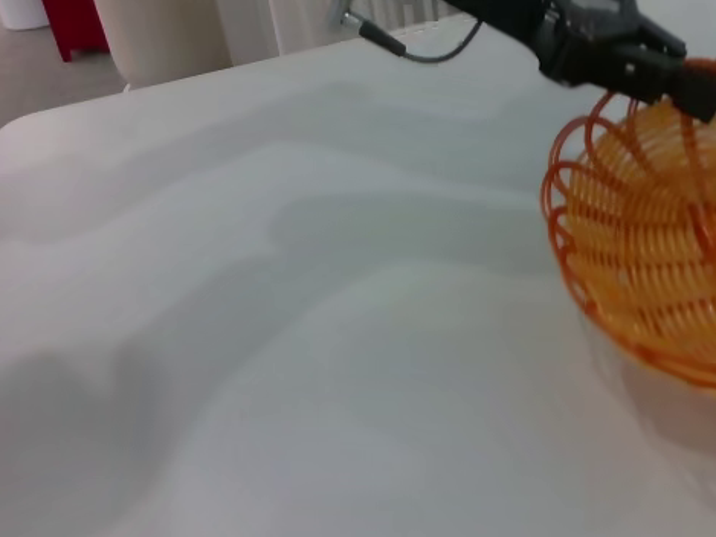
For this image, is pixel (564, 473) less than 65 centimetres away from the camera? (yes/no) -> Yes.
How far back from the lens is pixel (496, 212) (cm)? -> 50 centimetres.
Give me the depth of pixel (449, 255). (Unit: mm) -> About 475 millimetres.
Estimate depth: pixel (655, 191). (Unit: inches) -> About 16 inches from the camera.
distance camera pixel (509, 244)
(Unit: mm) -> Maybe 473 millimetres.
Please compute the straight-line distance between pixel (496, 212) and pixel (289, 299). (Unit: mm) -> About 126 millimetres.
